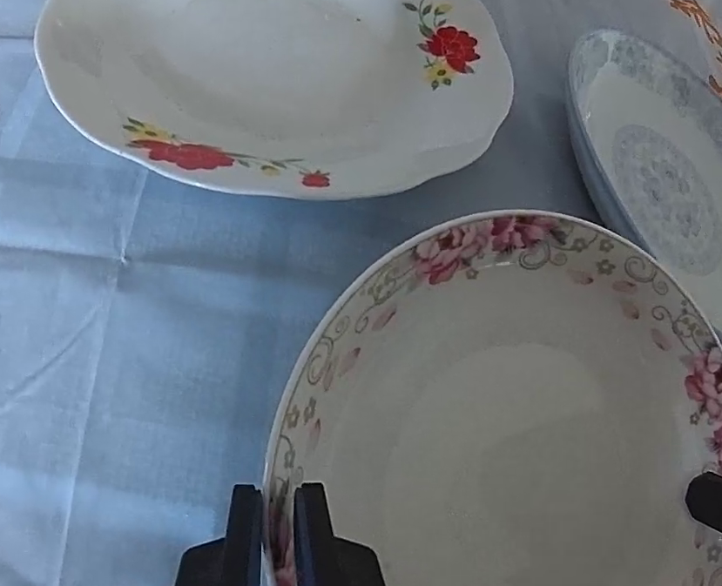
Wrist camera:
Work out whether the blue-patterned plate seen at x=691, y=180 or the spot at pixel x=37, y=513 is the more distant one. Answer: the blue-patterned plate seen at x=691, y=180
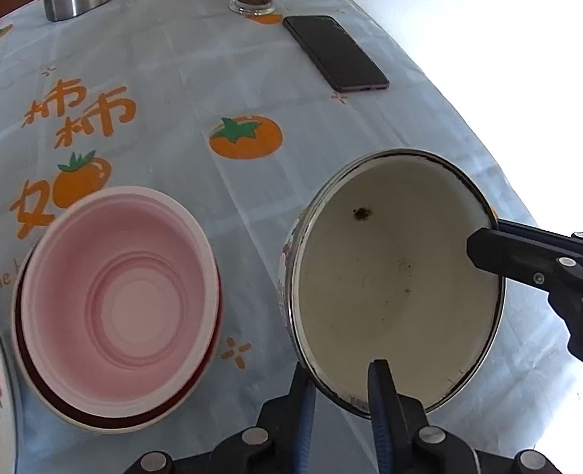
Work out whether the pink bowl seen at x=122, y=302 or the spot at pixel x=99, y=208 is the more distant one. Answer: the pink bowl seen at x=122, y=302
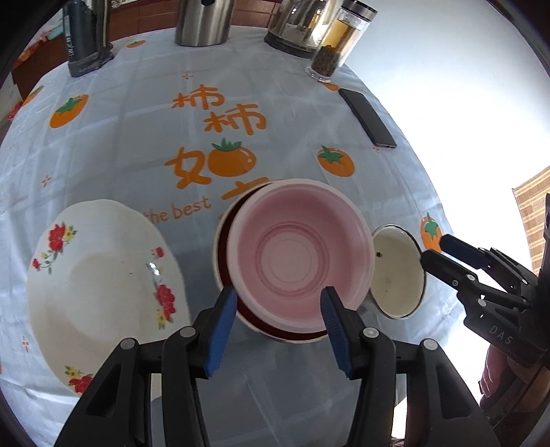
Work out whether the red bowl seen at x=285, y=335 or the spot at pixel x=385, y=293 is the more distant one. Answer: the spot at pixel x=385, y=293
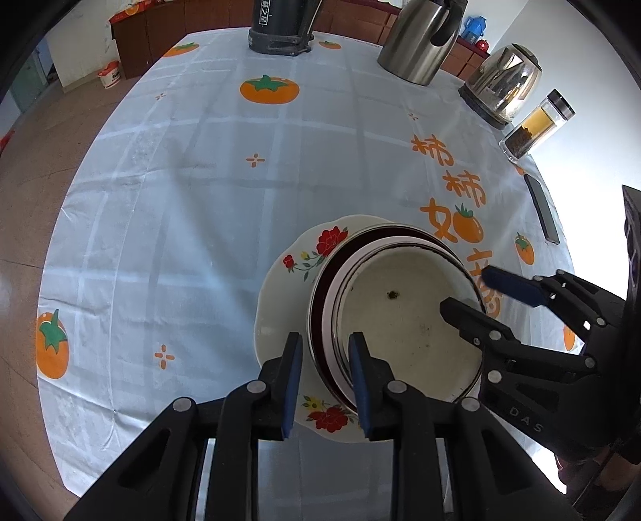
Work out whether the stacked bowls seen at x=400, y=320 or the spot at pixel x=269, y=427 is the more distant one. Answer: the stacked bowls seen at x=400, y=320
